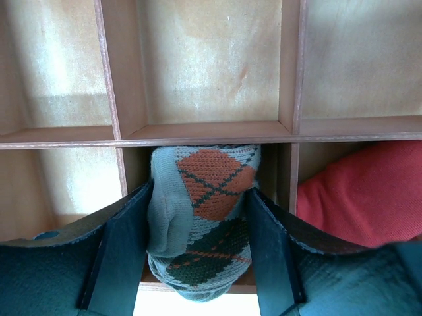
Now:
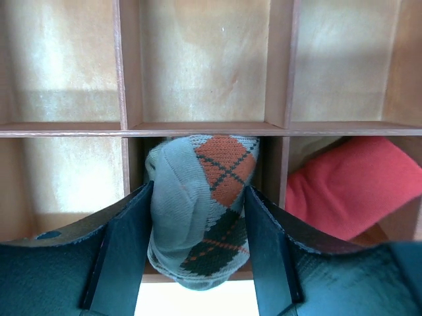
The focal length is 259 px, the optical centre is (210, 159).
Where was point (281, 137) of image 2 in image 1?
[290, 144]
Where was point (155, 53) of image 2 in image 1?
[156, 51]
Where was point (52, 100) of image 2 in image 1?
[59, 105]
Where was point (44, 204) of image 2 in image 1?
[61, 205]
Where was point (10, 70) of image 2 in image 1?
[19, 77]
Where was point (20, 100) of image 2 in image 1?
[30, 106]
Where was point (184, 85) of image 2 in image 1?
[188, 83]
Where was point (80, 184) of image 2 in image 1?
[92, 186]
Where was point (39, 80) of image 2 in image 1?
[46, 86]
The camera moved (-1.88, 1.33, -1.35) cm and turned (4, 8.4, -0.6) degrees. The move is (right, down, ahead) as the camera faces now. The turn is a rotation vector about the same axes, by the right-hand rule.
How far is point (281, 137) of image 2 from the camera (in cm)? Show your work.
Same point in image 1: (290, 144)
Lens distortion: small
Corrected for the turn = (290, 144) rotated by (-4, -8.4, 0.6) degrees = (250, 163)
Disparity in x = 250 - 281 = -31 px
Pixels from centre = 250 - 210 = 40 px
Depth = (focal length * move right - pixels from centre * move ahead) / disparity = (259 * (-1.88) - 40 * (-1.35)) / (-31) = (-486.92 - (-54)) / (-31) = -432.92 / (-31) = 14.0 cm
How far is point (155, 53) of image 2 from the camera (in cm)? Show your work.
Same point in image 1: (156, 51)
Lens distortion: small
Corrected for the turn = (156, 51) rotated by (-4, -8.4, 0.6) degrees = (118, 67)
Disparity in x = 118 - 155 = -37 px
Pixels from centre = 118 - 210 = -92 px
Depth = (focal length * move right - pixels from centre * move ahead) / disparity = (259 * (-1.88) - (-92) * (-1.35)) / (-37) = (-486.92 - 124.2) / (-37) = -611.12 / (-37) = 16.5 cm
